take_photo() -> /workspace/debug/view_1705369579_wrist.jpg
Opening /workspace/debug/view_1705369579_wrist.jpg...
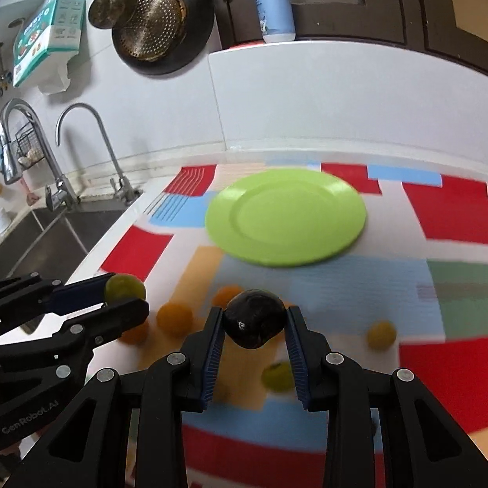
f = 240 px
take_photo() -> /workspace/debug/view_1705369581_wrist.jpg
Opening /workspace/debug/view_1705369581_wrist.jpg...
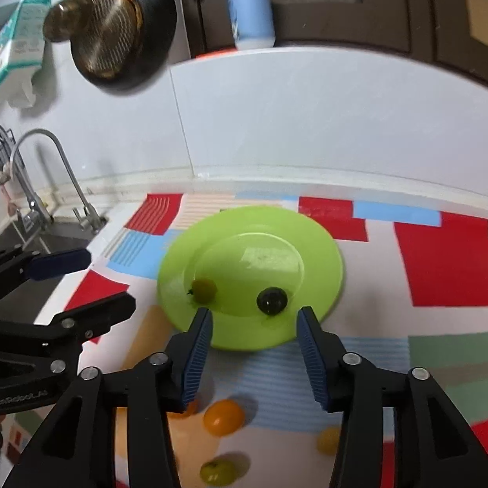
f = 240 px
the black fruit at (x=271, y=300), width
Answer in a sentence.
The breadth of the black fruit at (x=271, y=300) is about 1.2 in.

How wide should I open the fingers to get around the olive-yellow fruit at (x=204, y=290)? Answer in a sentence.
Measured across, the olive-yellow fruit at (x=204, y=290) comes to 1.1 in.

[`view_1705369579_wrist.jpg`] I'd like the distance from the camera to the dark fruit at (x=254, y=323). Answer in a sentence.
The camera is separated from the dark fruit at (x=254, y=323) by 4.0 in.

